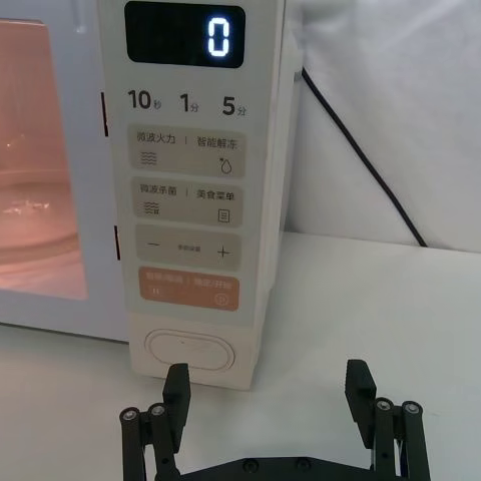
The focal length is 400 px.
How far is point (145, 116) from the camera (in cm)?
18.3
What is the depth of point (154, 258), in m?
0.216
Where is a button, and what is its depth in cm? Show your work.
Position in the image: (207, 353)
Endpoints: (146, 343), (234, 356)
Size in pixels = √((234 − 146)² + (356 − 343)²) = 89 px
Real size ≈ 5.6 cm
Distance = focal length × real size ÷ size in pixels = 400 × 5.6 ÷ 89 = 25.2 cm
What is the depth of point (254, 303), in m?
0.220
